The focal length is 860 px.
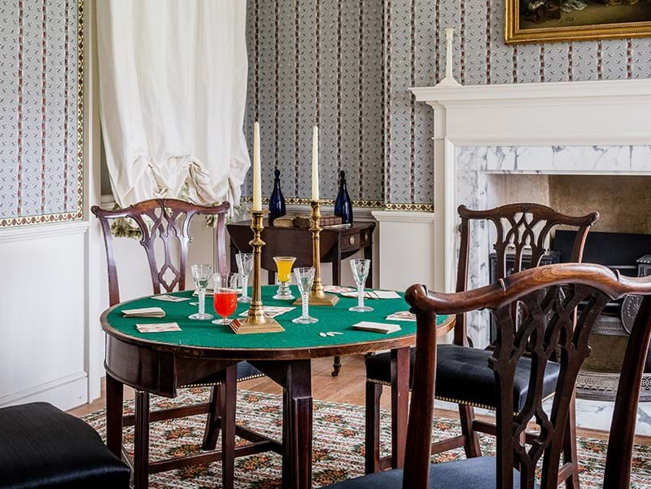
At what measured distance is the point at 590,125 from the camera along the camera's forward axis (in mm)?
4012

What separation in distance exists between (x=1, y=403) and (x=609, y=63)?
308 cm

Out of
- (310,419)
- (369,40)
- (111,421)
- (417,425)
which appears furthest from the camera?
(369,40)

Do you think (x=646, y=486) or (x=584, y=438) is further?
(x=584, y=438)

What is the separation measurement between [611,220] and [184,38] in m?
2.37

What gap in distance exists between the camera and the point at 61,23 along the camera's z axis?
3712 millimetres

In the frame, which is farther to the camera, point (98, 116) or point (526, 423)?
point (98, 116)

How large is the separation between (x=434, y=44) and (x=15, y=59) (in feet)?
6.71

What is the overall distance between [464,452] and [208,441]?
0.97m

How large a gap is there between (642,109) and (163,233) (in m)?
2.26

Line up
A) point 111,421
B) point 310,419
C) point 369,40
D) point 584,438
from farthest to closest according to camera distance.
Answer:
point 369,40 > point 584,438 > point 111,421 > point 310,419

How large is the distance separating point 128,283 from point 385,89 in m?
1.77

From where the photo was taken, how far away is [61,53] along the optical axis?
372cm

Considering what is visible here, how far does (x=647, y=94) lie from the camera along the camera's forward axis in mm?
3868

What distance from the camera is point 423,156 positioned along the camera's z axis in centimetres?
443

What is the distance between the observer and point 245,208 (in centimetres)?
513

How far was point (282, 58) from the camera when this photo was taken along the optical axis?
506cm

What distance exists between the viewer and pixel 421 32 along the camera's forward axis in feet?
14.4

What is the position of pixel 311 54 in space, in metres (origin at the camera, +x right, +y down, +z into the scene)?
(-0.08, -1.11, 4.99)

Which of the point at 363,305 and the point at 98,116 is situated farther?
the point at 98,116

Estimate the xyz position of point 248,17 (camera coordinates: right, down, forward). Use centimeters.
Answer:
(-46, -137, 515)

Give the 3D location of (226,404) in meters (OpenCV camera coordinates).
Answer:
(-0.29, 0.47, 2.52)

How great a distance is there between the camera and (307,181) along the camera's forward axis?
5.07 meters
